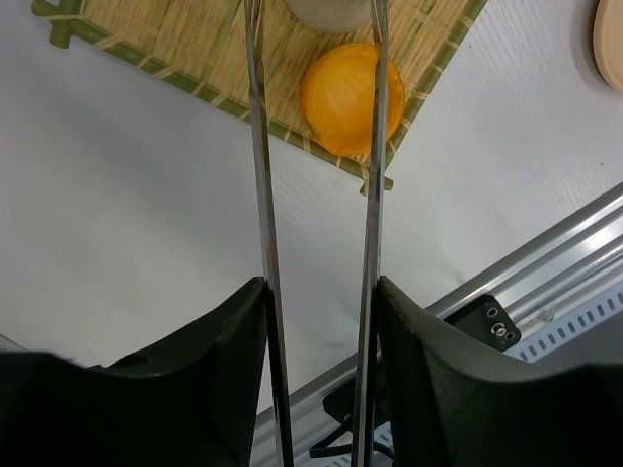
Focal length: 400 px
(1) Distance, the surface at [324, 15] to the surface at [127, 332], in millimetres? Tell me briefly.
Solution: Taking depth into account, the surface at [324, 15] and the surface at [127, 332] are 288 millimetres apart.
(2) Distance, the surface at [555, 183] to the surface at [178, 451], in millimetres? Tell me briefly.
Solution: Taking depth into account, the surface at [555, 183] and the surface at [178, 451] are 340 millimetres apart.
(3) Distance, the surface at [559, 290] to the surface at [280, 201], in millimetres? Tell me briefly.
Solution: Taking depth into account, the surface at [559, 290] and the surface at [280, 201] are 280 millimetres apart.
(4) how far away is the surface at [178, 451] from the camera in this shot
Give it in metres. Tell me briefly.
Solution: From the viewpoint of this photo, the surface at [178, 451] is 0.066 metres away.
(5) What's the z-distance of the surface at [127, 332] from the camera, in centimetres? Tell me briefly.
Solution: In camera coordinates, the surface at [127, 332] has a depth of 33.6 centimetres.
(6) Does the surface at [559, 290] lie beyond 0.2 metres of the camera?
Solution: Yes.
